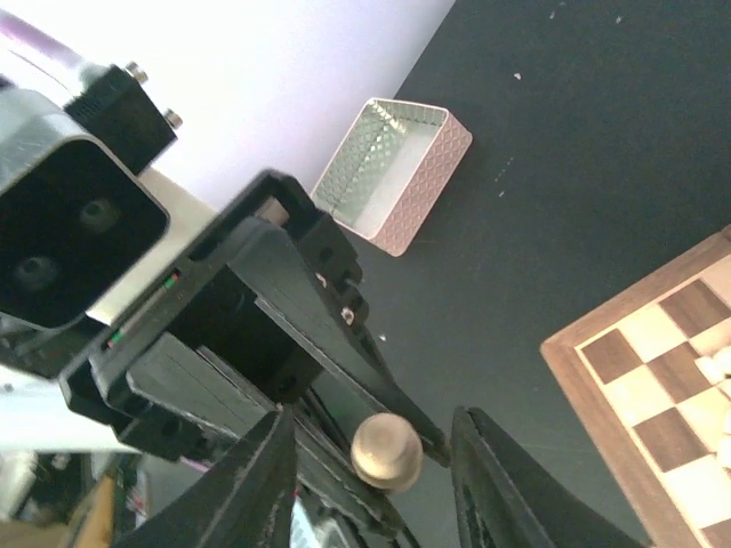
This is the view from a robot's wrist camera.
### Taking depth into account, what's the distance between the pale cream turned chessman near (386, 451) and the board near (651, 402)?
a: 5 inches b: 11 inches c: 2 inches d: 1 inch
b

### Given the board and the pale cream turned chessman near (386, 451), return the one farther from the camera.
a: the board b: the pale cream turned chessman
a

